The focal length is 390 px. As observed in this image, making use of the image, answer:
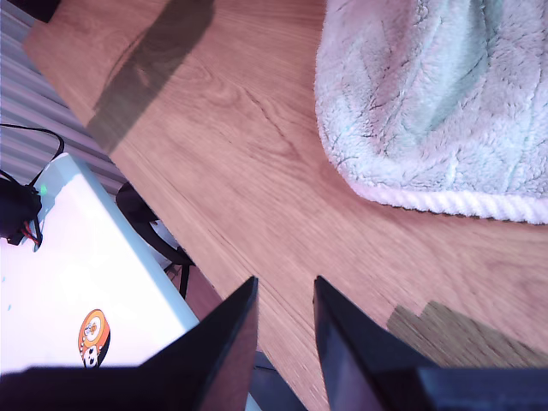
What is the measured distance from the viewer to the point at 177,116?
0.34 meters

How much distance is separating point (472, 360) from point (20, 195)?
0.45 metres

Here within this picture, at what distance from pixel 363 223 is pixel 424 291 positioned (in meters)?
0.04

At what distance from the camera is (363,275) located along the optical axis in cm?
18.0

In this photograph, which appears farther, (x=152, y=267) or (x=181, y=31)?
(x=181, y=31)

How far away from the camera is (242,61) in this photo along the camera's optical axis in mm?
303

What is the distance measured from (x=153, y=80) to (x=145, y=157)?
9.3cm

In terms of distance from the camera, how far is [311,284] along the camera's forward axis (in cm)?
19.6

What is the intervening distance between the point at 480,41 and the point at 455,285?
4.55 inches

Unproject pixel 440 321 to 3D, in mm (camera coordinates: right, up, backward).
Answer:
(63, -45, -154)

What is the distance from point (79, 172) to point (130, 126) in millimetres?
86

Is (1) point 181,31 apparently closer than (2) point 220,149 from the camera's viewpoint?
No

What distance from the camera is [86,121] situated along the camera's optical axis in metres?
0.46

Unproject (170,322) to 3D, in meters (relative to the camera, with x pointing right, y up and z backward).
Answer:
(-0.070, -0.074, -0.250)

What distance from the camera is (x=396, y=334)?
0.16 meters

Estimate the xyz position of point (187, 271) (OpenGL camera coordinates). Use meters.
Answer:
(-0.065, -0.045, -0.274)

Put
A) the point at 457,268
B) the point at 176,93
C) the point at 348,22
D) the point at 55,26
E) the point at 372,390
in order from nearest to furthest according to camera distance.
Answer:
the point at 372,390 < the point at 457,268 < the point at 348,22 < the point at 176,93 < the point at 55,26

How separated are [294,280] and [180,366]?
0.13m

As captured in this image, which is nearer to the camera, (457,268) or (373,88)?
(457,268)

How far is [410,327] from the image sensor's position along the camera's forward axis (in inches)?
6.29

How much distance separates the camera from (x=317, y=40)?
10.13 inches

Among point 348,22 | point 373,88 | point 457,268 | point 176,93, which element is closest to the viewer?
point 457,268

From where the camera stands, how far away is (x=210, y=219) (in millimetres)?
262
